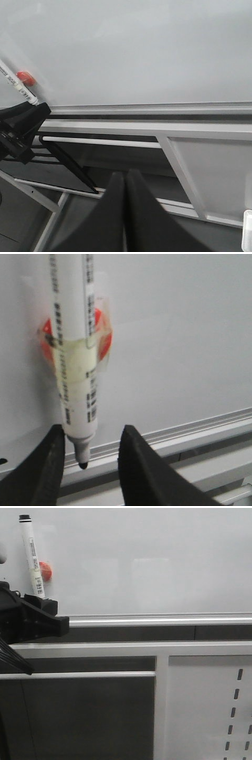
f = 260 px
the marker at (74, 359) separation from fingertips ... 5 centimetres.
